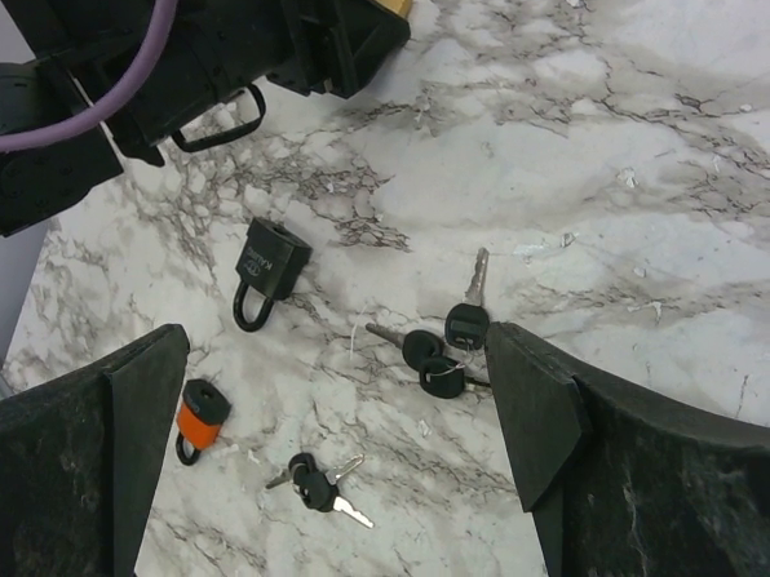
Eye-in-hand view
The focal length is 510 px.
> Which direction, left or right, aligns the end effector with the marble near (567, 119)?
From the hand's current position, the marble near (567, 119) is to the right.
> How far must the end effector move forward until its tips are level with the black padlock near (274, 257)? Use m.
Only counting the approach direction, the black padlock near (274, 257) is forward of the fingertip plane by 0.173 metres.
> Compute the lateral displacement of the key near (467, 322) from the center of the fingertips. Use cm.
With respect to the gripper tips, the lateral displacement of the key near (467, 322) is 7.4 centimetres to the right.
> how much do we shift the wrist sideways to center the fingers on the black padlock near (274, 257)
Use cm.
I need to move sideways to line up with the black padlock near (274, 257), and the move is 5.4 centimetres to the left.
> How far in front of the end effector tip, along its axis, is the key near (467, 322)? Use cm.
Only counting the approach direction, the key near (467, 322) is forward of the fingertip plane by 9.0 centimetres.
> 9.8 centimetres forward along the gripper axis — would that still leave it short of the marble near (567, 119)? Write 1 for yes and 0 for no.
1
